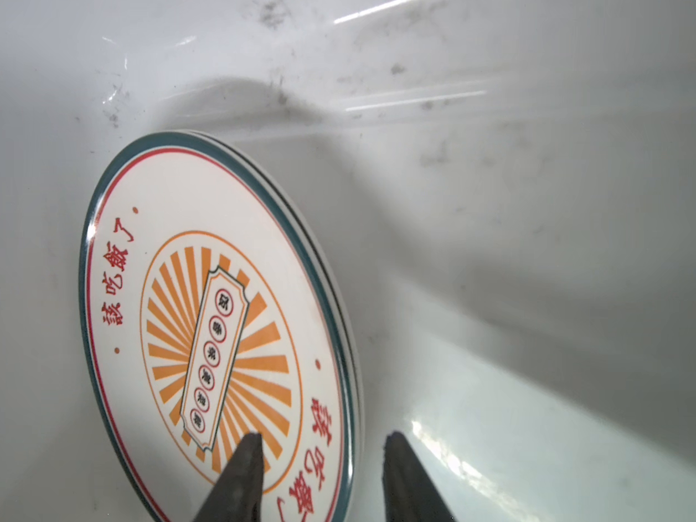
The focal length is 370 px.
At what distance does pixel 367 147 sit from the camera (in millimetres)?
117

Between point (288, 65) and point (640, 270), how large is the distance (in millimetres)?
113

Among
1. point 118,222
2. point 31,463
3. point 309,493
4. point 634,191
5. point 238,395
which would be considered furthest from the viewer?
point 31,463

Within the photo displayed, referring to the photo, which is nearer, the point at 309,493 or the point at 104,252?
the point at 309,493

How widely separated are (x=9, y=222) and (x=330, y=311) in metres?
0.183

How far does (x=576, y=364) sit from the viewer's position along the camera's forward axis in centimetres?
10.0

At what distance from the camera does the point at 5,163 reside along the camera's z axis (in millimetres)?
170

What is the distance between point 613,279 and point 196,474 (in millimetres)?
179

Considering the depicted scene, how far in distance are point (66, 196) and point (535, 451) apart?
23.7 centimetres

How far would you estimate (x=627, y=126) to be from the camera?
0.084 meters

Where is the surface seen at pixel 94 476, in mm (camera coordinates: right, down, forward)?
(-155, 123, 224)

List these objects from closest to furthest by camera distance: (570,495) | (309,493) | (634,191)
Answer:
(634,191) < (570,495) < (309,493)

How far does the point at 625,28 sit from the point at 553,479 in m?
0.104

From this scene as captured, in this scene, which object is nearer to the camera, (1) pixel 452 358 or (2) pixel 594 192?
(2) pixel 594 192

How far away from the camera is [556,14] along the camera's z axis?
82 millimetres

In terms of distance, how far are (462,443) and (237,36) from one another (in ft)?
0.482

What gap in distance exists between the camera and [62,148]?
0.186m

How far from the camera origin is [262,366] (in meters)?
0.141

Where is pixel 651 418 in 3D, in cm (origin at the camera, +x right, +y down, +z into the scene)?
(7.0, 3.4, 9.4)

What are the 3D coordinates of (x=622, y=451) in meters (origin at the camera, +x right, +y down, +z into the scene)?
(0.066, 0.043, 0.099)

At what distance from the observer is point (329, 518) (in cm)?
12.3

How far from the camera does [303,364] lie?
0.406ft
